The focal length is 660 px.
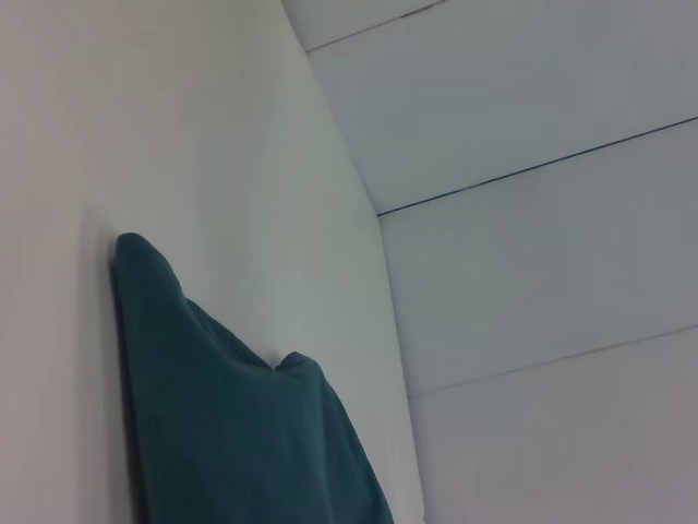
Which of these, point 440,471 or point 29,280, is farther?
point 440,471

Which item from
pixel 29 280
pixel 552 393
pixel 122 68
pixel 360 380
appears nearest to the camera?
pixel 29 280

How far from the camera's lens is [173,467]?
278mm

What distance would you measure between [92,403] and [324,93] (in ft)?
2.715

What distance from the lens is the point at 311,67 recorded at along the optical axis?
984 mm

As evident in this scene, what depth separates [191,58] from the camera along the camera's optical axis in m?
0.496

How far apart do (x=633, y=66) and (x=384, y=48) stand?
1.267 feet

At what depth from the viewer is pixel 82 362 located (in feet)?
0.872

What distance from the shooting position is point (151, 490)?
0.275 metres

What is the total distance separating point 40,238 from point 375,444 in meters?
0.538

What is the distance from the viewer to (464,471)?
3.090 feet

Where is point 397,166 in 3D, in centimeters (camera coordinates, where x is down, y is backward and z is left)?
(-17.5, -116.1, -9.7)

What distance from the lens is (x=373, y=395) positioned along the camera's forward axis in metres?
0.800

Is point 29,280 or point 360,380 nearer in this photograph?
point 29,280

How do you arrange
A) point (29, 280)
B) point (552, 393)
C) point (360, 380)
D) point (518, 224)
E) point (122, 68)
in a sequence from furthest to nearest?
point (518, 224)
point (552, 393)
point (360, 380)
point (122, 68)
point (29, 280)

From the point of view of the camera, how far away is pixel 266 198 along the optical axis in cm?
58.5

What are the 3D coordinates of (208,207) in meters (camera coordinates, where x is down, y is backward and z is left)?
(-0.039, -0.445, 0.089)

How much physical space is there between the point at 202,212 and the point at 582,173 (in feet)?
2.870

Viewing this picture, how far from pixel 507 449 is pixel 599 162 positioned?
1.709 ft

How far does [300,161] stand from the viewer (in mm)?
759

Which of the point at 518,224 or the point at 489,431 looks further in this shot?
the point at 518,224

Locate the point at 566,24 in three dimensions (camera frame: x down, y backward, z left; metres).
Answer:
(-0.348, -0.963, -0.323)

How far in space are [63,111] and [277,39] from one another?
550 mm
